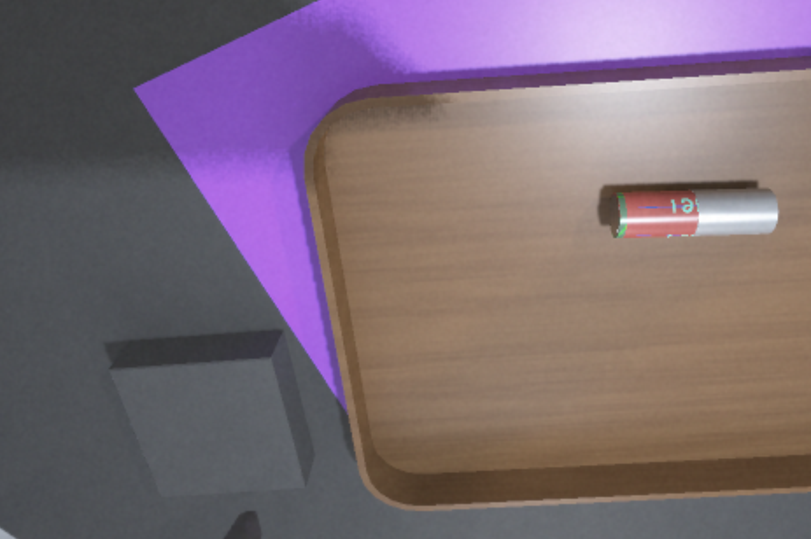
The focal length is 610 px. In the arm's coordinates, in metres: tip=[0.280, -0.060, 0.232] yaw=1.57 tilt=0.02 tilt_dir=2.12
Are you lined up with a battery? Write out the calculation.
Battery: at (692, 212)
Spot straight below the gripper: (490, 156)
Error right in the picture ≈ 0.088 m
Error up in the picture ≈ -0.022 m
Picture right, in the arm's axes = (cos(yaw), sin(yaw)) = (cos(1.57), sin(1.57)) = (0.001, 1.000)
Picture up, in the arm's axes = (-sin(yaw), cos(yaw)) = (-1.000, 0.001)
Move = error right × picture right + error up × picture up = 0.088 × (0.001, 1.000) + (-0.022) × (-1.000, 0.001) = (0.022, 0.088) m
Goal = tip + move = (0.280, -0.060) + (0.022, 0.088) = (0.302, 0.028) m
Length of the move = √(0.022² + 0.088²) = 0.091 m
Lined up (within 0.02 m)? 0.091 ≥ 0.02, so no
